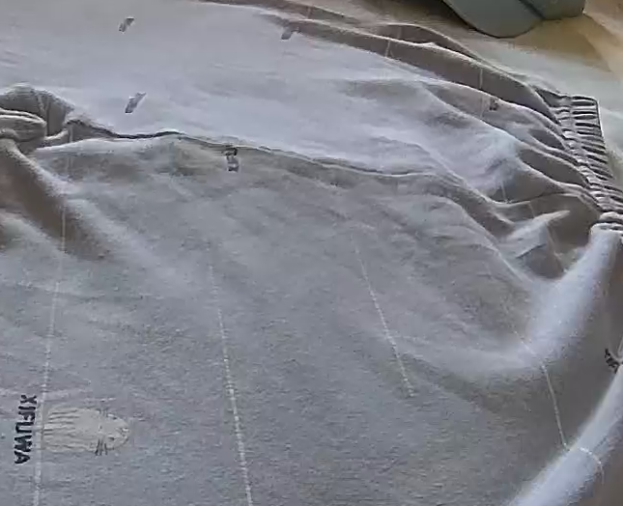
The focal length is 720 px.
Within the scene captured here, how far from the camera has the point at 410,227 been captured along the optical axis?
0.241 metres

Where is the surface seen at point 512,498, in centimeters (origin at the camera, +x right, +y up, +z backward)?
(5.2, -5.6, -16.5)

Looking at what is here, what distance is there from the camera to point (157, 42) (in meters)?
0.345

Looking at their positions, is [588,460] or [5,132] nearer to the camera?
[588,460]

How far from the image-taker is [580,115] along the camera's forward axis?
0.346 meters

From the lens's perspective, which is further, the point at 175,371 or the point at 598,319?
the point at 598,319

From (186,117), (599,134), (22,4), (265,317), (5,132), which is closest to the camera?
(265,317)

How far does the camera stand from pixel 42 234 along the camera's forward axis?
0.202 metres

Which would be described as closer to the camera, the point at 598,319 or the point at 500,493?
the point at 500,493

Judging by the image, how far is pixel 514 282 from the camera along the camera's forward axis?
23.0cm

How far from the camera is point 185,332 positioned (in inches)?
7.27

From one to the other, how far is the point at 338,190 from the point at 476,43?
25.0 centimetres

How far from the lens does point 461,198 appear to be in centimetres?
25.9

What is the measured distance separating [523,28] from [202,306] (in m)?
0.408

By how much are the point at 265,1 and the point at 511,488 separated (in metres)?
0.337

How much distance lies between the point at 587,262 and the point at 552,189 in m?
0.036

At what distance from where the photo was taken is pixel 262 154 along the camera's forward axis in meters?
0.254

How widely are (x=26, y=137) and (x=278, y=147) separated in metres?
0.091

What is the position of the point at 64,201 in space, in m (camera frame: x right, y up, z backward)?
(-0.075, 0.017, -0.213)

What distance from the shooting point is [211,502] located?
0.484 feet

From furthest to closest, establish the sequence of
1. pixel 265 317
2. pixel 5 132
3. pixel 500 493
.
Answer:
pixel 5 132 > pixel 265 317 > pixel 500 493

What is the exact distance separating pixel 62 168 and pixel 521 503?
0.170 m

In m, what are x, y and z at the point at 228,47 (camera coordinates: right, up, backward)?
(-0.037, 0.104, -0.353)
